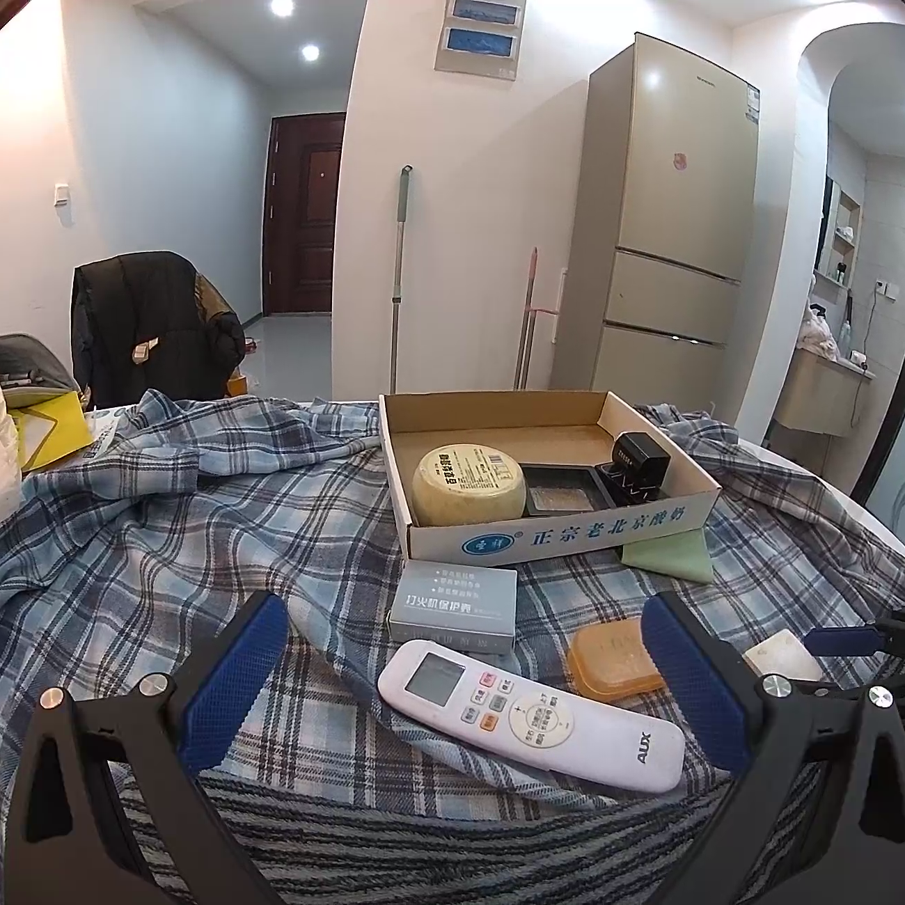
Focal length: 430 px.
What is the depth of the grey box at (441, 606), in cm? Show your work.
True size ≈ 6.3 cm
Edges: (394, 601), (516, 614)
Size in pixels = √((516 - 394)² + (614 - 601)²) = 123 px
Depth = focal length × true size / size in pixels = 430 × 6.3 / 123 = 22.0 cm
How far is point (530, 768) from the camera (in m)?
0.15
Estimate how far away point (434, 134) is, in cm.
127.5
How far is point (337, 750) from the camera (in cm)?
15.3
